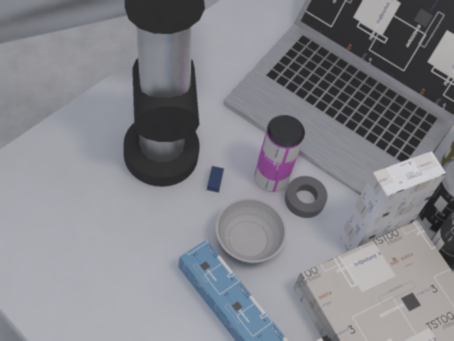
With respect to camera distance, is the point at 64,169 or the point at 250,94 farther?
the point at 250,94

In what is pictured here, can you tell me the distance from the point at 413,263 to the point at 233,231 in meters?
0.256

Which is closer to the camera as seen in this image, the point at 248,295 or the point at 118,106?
the point at 248,295

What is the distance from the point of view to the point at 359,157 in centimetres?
122.3

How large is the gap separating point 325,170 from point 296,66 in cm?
19.6

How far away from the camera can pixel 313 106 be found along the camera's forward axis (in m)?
1.263

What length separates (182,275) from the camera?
1104mm

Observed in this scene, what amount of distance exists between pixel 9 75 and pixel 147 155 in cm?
106.6

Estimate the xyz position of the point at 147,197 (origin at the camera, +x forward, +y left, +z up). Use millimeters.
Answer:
(1160, 116, -40)

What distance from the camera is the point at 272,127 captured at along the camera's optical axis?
1084 mm

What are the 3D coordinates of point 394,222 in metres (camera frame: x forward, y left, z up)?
(1.097, -0.233, -0.072)

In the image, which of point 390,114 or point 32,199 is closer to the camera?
point 32,199

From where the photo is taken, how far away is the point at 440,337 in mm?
1041

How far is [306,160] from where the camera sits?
1.220m

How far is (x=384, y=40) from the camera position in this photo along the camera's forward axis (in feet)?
4.228

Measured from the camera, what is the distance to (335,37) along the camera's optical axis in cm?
132.1

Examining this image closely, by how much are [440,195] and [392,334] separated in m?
0.214
